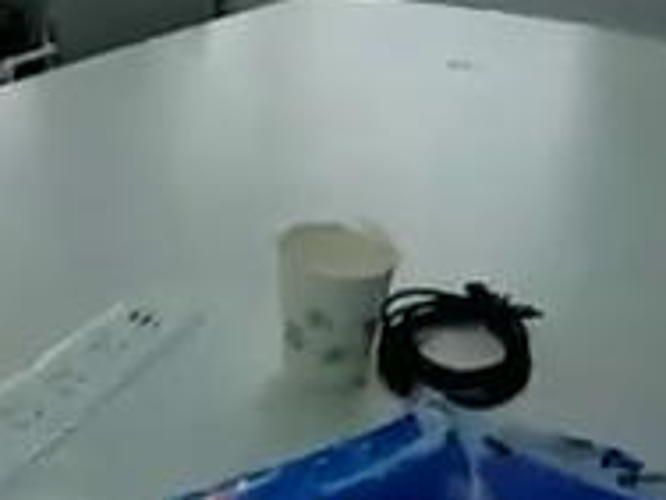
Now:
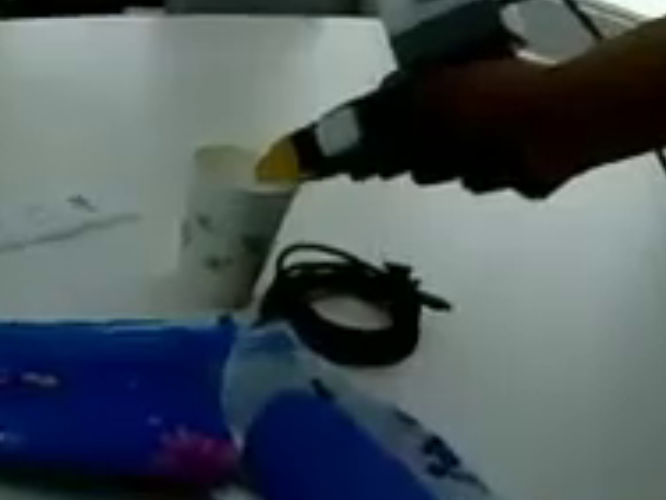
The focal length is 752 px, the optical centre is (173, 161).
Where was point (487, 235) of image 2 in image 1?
[527, 223]
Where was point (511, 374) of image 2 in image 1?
[631, 359]
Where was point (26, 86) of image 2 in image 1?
out of view
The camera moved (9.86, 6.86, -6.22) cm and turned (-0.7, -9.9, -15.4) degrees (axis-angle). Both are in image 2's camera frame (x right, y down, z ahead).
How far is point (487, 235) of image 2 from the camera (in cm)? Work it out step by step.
In image 1: (527, 223)
Lens distortion: too large to triangulate
Depth ≈ 55.5 cm
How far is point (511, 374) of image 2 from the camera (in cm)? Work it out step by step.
In image 1: (631, 359)
Lens distortion: too large to triangulate
Depth ≈ 39.6 cm
